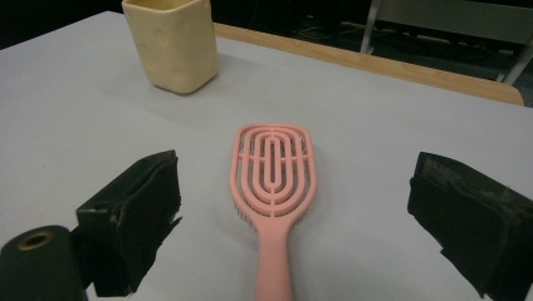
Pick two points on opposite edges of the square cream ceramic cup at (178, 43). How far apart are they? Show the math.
True span ~ 9.7 cm
Opposite edges: (137, 49), (214, 38)
Span in the image = sqrt((214 - 137)**2 + (49 - 38)**2) = 78 px
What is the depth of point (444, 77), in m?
0.434
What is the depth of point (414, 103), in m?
0.352
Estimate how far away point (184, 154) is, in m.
0.293
